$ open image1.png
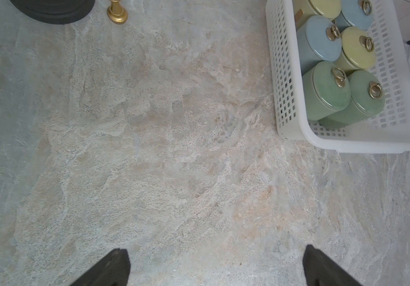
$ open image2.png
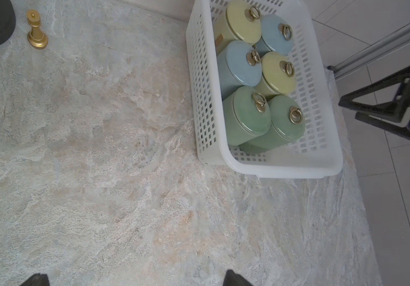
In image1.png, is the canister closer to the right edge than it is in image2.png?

Yes

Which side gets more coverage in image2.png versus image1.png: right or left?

Right

